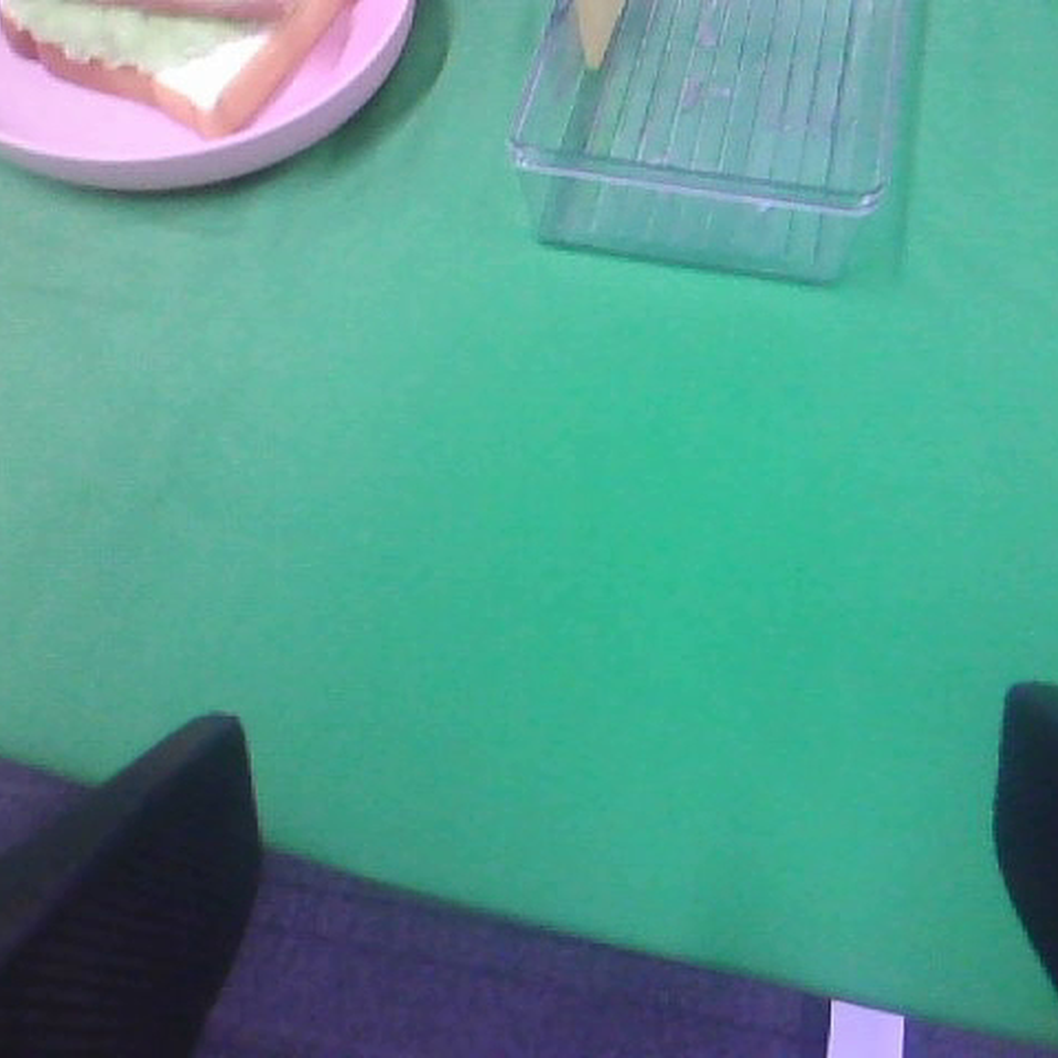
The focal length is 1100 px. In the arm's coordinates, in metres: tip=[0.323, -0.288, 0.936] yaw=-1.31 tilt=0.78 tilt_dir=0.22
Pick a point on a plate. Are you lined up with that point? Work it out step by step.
Plate: pixel (73, 133)
Going straight down, the gripper lands at: (563, 900)
Gap right in the picture ~ -0.200 m
Gap up in the picture ~ 0.294 m
Picture right, in the arm's axes = (cos(yaw), sin(yaw)) = (cos(-1.31), sin(-1.31)) = (0.258, -0.966)
Picture up, in the arm's axes = (-sin(yaw), cos(yaw)) = (0.966, 0.258)
Move = gap right * picture right + gap up * picture up = -0.200 * (0.258, -0.966) + 0.294 * (0.966, 0.258) = (0.232, 0.269) m
Target = tip + move = (0.323, -0.288) + (0.232, 0.269) = (0.555, -0.019) m
Length of the move = sqrt(0.232**2 + 0.269**2) = 0.355 m
Lined up (within 0.02 m)? 0.355 >= 0.02, so no
